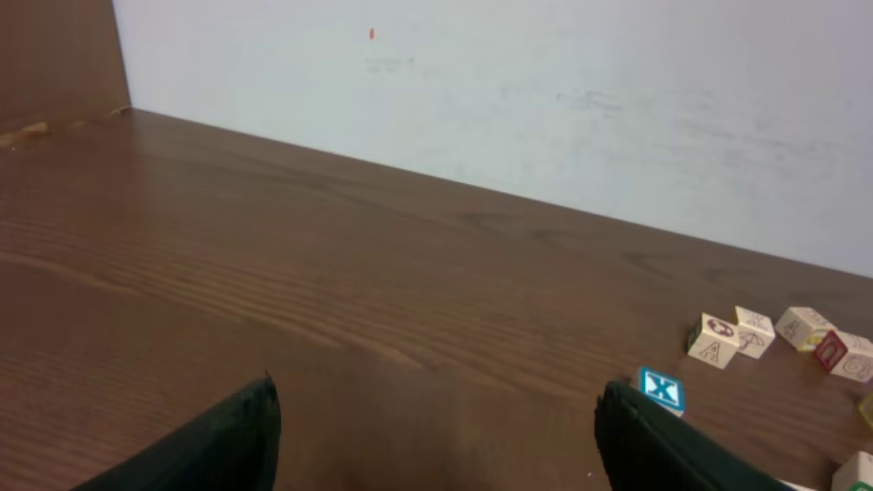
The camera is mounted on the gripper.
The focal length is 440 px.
In the camera image, which side of the blue-faced cube near (656, 383) is the hand on: right or left? Left.
Which horizontal way, in image terms, does the block near (714, 340) need to be moved to align with the gripper? Left.
Moving forward 10 centimeters, would the gripper's fingertips go farther than the blue-faced cube near (656, 383)? Yes or no? No.
